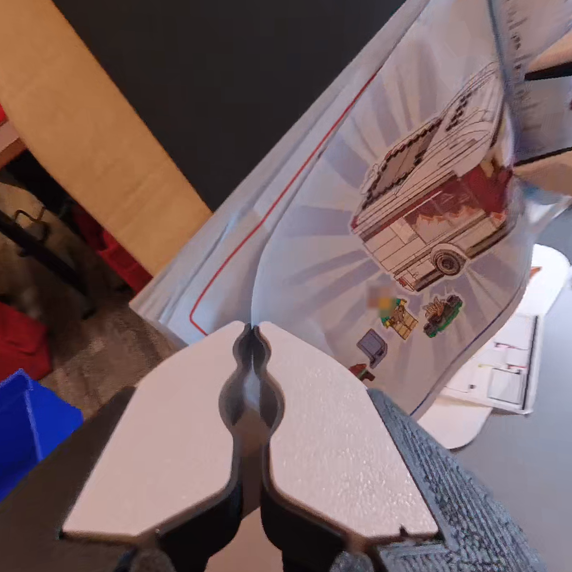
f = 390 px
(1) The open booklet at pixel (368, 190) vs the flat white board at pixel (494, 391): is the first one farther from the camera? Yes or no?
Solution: No
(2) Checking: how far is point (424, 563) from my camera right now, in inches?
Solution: 2.2 inches
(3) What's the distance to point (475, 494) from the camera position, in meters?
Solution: 0.068 meters
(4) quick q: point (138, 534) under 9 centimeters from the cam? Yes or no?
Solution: Yes
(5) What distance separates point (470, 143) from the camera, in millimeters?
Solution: 192 millimeters
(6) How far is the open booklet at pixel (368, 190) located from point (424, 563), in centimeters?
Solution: 14.0 centimeters
